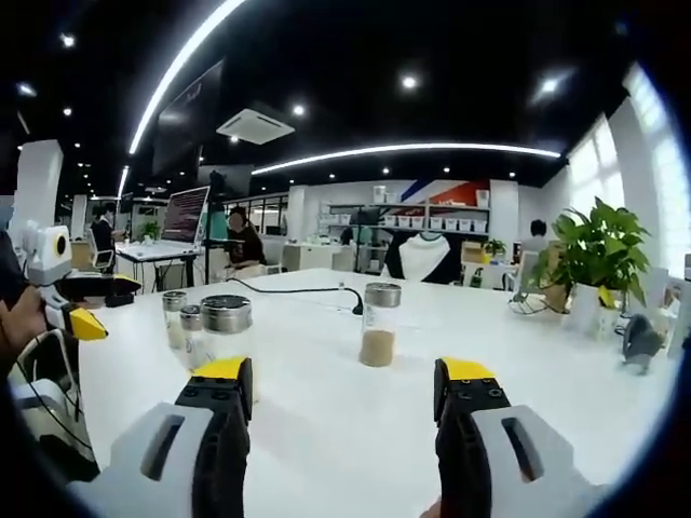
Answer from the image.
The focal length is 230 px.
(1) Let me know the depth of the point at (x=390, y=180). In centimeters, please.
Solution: 542.3 cm
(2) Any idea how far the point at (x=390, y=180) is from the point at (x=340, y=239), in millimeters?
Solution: 1959 mm
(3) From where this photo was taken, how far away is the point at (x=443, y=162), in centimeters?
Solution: 449.6 cm
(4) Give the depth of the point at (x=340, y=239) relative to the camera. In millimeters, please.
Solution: 5805 mm
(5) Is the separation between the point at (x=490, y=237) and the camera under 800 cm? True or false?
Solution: true
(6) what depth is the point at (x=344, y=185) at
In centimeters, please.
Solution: 566.0 cm
